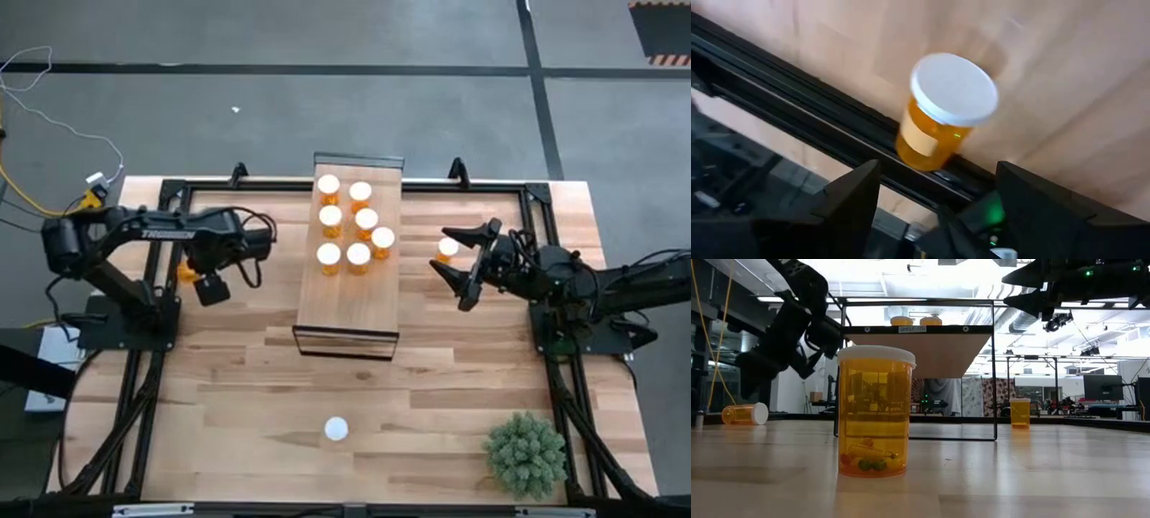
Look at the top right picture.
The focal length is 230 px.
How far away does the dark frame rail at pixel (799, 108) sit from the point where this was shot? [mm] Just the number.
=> 201
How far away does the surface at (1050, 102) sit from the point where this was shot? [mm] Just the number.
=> 139
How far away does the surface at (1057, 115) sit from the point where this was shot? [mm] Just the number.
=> 143
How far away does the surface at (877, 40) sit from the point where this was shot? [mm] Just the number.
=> 148
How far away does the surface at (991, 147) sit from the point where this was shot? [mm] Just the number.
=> 180
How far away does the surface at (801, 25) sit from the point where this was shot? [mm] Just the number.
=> 158
